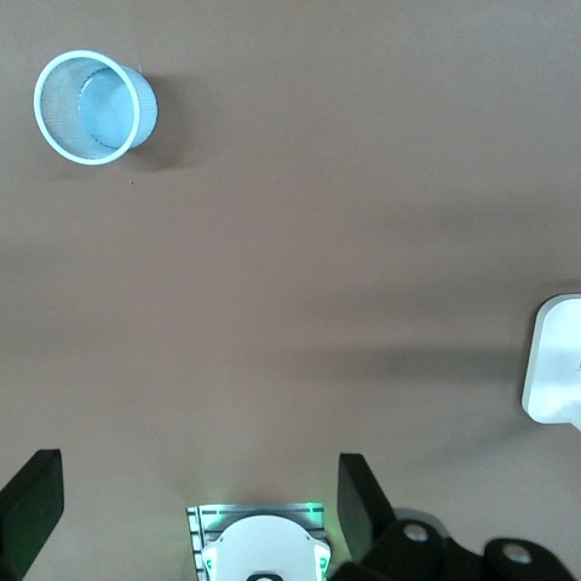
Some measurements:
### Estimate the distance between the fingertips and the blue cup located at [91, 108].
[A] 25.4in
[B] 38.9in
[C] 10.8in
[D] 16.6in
D

